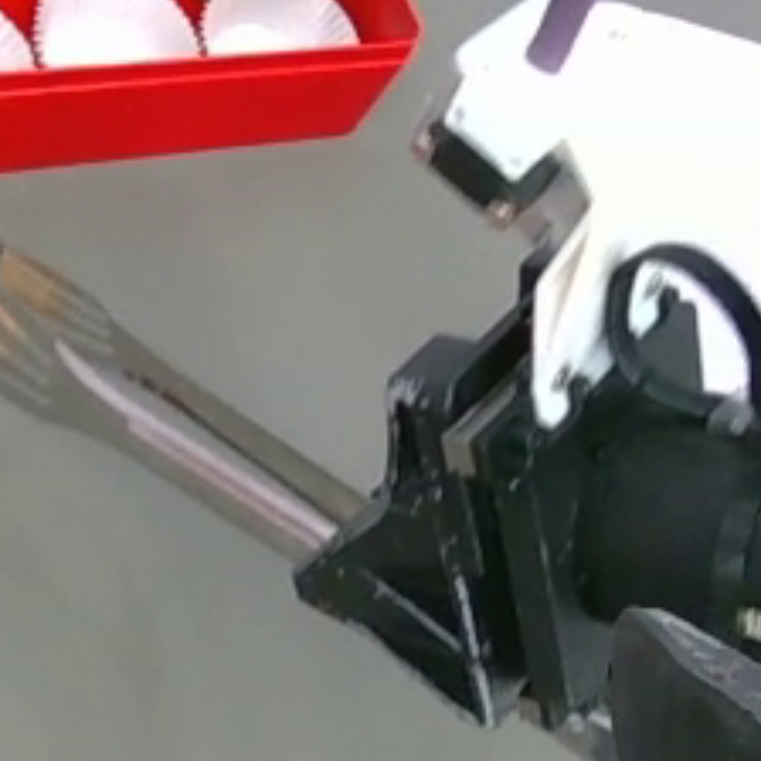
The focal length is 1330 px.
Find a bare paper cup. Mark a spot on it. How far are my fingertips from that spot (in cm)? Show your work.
Where the fingertips would meet: pixel (233, 645), depth ≈ 14.9 cm
Bare paper cup: pixel (107, 15), depth ≈ 56.8 cm
Forward = object depth - fingertip depth = 56.8 - 14.9 = 41.9 cm
Right of the fingertips ≈ -5.1 cm
Down from the fingertips ≈ -21.6 cm
Distance = √(forward² + right² + down²) = √(41.9² + (-5.1)² + (-21.6)²) = 47.4 cm
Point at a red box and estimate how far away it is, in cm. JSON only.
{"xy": [39, 117], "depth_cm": 51.5}
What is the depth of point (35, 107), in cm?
50.6
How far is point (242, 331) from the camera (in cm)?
56.0
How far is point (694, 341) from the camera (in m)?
0.295
